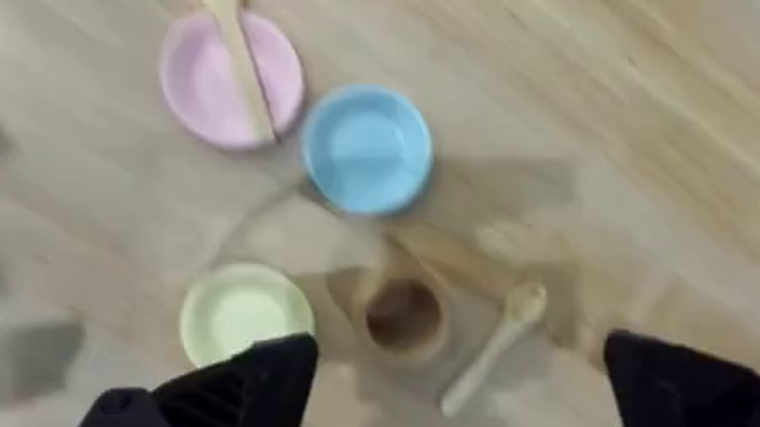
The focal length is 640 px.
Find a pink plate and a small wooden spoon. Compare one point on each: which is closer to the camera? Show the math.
Pink plate: pixel (195, 68), depth ≈ 37.2 cm
Small wooden spoon: pixel (526, 302), depth ≈ 43.7 cm
Comparison: 37.2 < 43.7
Answer: pink plate
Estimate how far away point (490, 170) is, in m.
0.42
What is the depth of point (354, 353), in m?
0.42
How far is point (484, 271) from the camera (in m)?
0.43
